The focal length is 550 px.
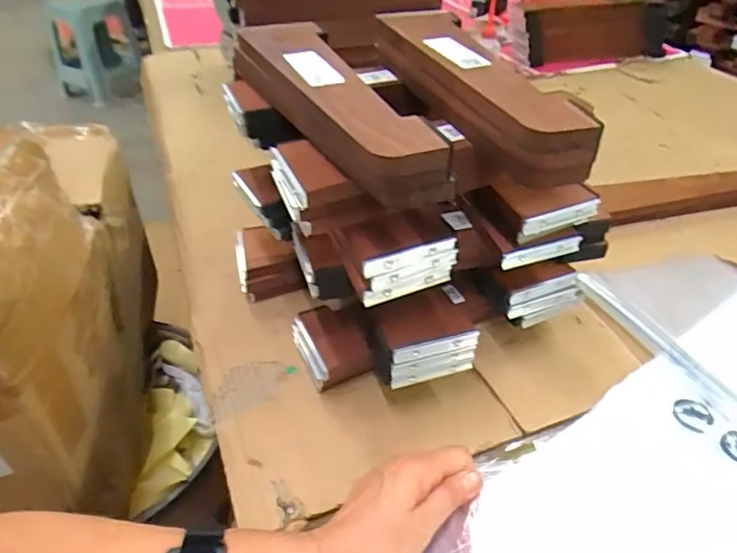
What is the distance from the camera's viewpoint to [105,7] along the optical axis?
7.538 feet

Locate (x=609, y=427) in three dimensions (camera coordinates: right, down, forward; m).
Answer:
(0.221, 0.139, 0.498)

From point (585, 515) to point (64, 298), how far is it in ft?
1.608

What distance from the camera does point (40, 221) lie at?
1.629 ft

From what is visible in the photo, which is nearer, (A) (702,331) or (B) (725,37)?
(A) (702,331)

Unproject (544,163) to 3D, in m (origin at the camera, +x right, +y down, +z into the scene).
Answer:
(0.128, -0.082, 0.396)

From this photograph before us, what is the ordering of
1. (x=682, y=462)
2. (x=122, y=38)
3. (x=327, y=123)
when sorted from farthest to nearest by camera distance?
(x=122, y=38) → (x=682, y=462) → (x=327, y=123)

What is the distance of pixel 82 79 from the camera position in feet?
8.159

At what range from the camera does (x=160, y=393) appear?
805 millimetres

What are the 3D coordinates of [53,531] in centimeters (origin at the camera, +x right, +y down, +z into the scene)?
(-18.7, 15.2, 32.4)

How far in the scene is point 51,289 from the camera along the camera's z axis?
47.6cm

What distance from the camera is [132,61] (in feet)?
8.211

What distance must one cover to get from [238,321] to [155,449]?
0.273 m

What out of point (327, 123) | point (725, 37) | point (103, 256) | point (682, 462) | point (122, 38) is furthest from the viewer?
point (122, 38)

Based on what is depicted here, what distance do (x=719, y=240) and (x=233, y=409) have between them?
24.43 inches

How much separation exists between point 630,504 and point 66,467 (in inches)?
19.35

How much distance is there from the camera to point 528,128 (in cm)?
37.5

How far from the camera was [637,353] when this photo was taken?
0.573 metres

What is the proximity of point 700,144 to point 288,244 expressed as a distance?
2.329 ft

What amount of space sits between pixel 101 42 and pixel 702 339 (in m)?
2.636

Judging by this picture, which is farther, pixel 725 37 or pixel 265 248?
pixel 725 37

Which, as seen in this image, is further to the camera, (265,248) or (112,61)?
(112,61)

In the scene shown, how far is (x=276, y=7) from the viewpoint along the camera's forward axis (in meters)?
0.809
